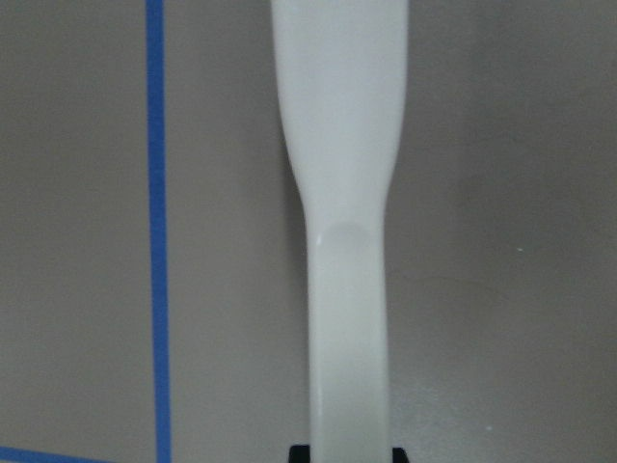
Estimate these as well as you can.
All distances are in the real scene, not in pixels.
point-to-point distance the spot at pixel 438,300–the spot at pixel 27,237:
25 cm.
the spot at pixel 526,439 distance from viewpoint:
25 cm.
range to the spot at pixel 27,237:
27 cm.
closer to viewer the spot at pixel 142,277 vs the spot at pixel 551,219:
The spot at pixel 551,219.
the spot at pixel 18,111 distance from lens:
26 cm.
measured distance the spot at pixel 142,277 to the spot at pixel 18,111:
12 cm.
